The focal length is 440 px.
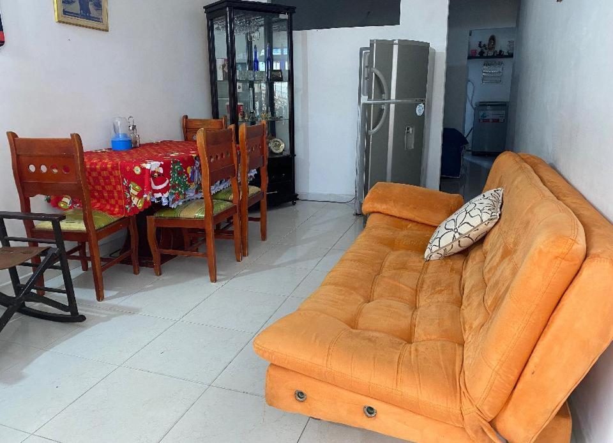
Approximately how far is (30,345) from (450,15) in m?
7.70

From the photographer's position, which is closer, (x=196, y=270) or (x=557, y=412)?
(x=557, y=412)

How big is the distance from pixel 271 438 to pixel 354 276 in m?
0.69

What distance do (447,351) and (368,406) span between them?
11.5 inches

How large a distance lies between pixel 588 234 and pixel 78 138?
221 centimetres

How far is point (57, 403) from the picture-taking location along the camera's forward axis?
1698mm

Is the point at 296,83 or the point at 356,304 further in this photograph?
the point at 296,83

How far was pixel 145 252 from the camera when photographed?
3135 mm

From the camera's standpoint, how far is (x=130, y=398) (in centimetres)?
172

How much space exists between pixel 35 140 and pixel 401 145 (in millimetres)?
2880

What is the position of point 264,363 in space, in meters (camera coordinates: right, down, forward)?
(-0.18, 0.62, 1.93)

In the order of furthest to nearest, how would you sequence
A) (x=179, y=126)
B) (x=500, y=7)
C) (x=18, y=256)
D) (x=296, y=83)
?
(x=500, y=7)
(x=296, y=83)
(x=179, y=126)
(x=18, y=256)

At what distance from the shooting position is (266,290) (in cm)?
266

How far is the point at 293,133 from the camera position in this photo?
4582mm

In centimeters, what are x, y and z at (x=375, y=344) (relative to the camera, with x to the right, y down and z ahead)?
(21, 38, 136)

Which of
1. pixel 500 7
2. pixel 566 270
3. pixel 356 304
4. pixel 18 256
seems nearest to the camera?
pixel 566 270

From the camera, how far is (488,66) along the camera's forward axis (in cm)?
797

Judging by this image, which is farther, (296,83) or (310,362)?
(296,83)

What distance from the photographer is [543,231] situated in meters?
1.12

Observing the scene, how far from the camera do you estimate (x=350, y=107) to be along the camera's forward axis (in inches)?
182

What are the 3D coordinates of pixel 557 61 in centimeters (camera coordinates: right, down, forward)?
(138, -88, 245)

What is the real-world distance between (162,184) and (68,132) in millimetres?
910

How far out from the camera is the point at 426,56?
156 inches
